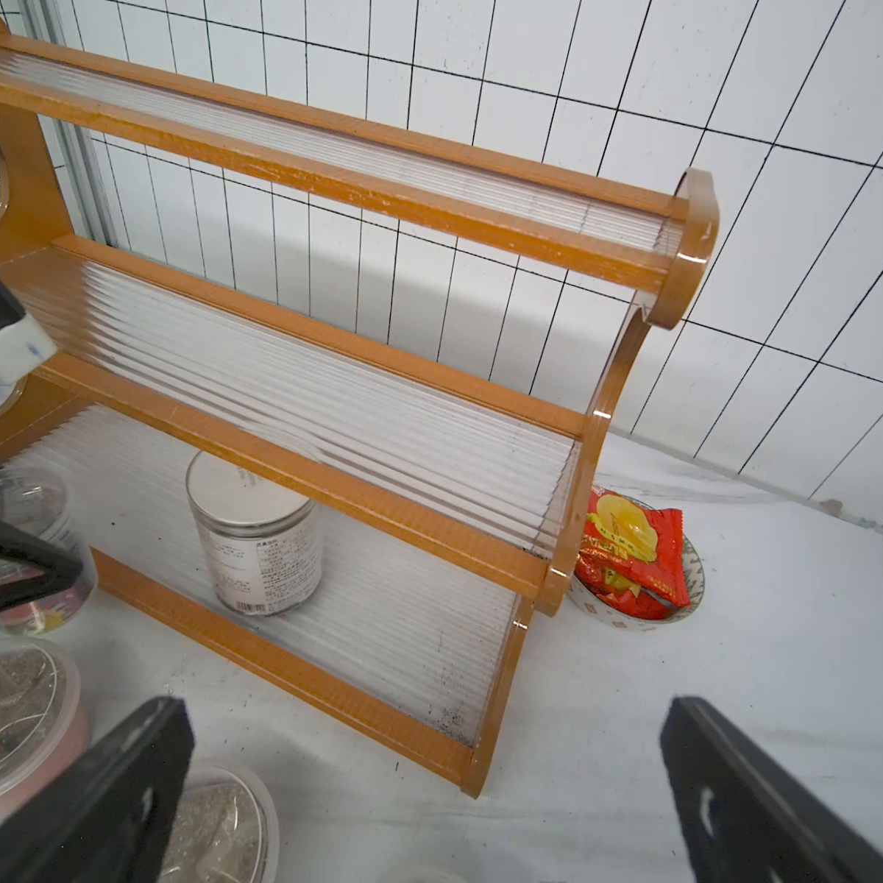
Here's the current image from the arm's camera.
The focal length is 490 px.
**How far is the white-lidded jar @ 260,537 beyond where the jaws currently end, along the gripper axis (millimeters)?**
188 mm

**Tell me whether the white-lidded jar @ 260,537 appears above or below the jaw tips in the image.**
above

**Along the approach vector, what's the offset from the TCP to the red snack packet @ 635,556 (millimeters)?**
251 mm

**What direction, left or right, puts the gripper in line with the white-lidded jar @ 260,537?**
left

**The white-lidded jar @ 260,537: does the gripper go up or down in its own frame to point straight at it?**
down

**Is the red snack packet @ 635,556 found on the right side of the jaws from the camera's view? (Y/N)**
Y

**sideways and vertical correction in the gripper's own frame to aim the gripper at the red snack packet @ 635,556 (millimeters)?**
right: 163 mm and down: 163 mm

